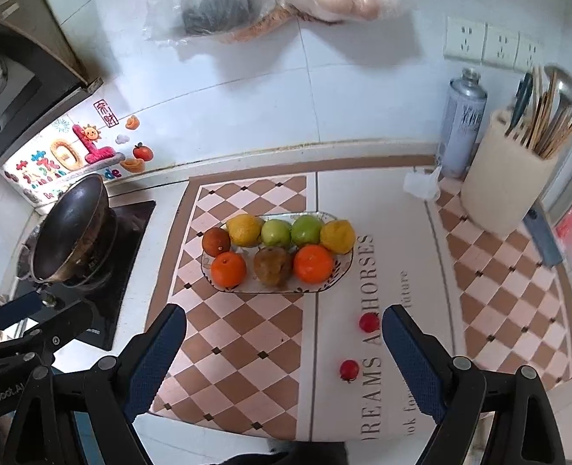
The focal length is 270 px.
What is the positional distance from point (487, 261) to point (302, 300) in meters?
0.355

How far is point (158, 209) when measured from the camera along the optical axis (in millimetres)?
635

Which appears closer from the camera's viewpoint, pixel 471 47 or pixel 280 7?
pixel 280 7

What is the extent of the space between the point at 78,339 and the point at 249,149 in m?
0.633

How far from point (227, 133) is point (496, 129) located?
53.8 centimetres

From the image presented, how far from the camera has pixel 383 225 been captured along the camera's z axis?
1.579ft

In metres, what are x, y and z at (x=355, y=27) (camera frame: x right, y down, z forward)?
(0.119, -0.345, 0.342)

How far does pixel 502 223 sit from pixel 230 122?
1.951 ft

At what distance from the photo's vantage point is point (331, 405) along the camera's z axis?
1.090 feet

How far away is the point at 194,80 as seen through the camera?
441 mm

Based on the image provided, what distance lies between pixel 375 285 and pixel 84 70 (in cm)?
71.0

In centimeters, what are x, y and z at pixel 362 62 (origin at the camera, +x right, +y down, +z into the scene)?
(14.0, -30.8, 40.0)

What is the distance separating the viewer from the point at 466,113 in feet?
1.202

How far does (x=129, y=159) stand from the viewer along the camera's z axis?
0.620m

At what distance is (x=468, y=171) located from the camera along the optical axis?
0.443 meters

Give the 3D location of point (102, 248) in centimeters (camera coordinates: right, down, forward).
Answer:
(-42.0, 3.5, 50.5)

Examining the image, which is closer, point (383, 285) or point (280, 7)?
point (280, 7)

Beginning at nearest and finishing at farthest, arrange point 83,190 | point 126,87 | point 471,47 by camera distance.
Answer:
1. point 471,47
2. point 126,87
3. point 83,190

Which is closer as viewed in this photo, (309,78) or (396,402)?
(396,402)

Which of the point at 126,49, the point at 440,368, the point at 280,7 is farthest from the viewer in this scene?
the point at 126,49

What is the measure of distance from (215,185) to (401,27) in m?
0.536

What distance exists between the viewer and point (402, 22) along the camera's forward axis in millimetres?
316

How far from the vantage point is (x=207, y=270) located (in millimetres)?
474
